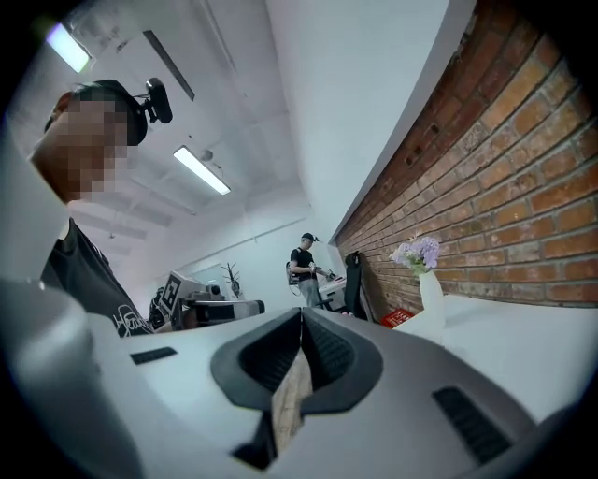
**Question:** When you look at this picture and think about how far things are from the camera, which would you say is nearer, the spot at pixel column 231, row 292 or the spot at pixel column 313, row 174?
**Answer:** The spot at pixel column 313, row 174.

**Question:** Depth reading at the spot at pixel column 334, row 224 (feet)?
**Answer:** About 5.6 feet.

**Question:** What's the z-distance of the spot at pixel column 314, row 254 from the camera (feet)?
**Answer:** About 9.4 feet.

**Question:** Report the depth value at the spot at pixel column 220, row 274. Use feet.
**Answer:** About 9.6 feet.

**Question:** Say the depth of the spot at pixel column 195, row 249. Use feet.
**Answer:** About 10.0 feet.

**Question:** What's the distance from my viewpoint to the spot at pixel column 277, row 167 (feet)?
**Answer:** About 9.1 feet.

